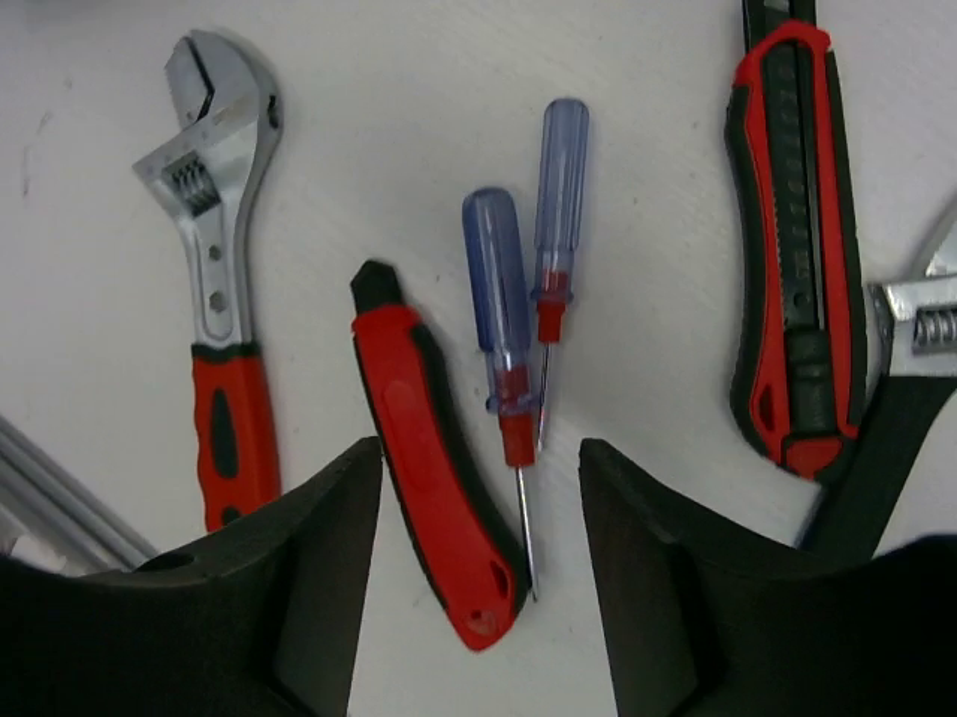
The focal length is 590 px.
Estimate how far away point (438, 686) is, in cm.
26.6
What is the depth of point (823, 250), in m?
0.18
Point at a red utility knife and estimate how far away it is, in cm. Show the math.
Pixel: (470, 553)
Edge pixels: (356, 276), (503, 635)
Size in the image = √((503 − 356)² + (635 − 276)²) = 388 px
Physical size ≈ 15.3 cm
Depth = focal length × physical size ÷ size in the image = 590 × 15.3 ÷ 388 = 23.3 cm
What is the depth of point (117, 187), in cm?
25.9
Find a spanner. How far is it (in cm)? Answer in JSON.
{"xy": [204, 175], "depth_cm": 23.4}
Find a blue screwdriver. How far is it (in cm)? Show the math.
Pixel: (565, 115)
Edge pixels: (538, 450), (568, 99)
Size in the image = √((568 − 538)² + (450 − 99)²) = 352 px
Physical size ≈ 12.7 cm
Depth = focal length × physical size ÷ size in the image = 590 × 12.7 ÷ 352 = 21.3 cm
